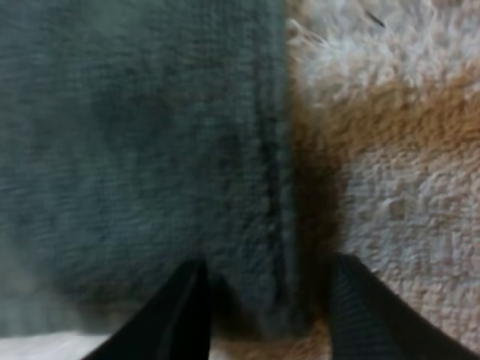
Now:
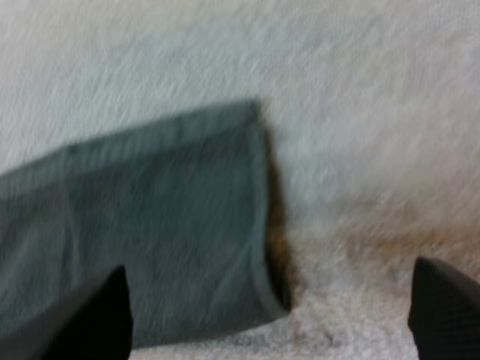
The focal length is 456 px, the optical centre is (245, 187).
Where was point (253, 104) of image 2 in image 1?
out of view
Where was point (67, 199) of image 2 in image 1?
out of view
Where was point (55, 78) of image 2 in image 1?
out of view
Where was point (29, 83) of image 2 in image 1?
out of view
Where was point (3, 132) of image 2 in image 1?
out of view
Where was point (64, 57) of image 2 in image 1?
out of view
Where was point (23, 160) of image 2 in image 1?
out of view
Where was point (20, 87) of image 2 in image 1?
out of view
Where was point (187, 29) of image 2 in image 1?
out of view
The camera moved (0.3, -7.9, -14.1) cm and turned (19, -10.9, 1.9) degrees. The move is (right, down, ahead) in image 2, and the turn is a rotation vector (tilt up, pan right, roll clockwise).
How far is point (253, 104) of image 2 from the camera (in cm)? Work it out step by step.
Same point in image 1: out of view, so can't triangulate
Depth by eye ≈ 27.5 cm
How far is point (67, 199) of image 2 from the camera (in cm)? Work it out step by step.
Same point in image 1: out of view, so can't triangulate
Depth by eye ≈ 32.1 cm
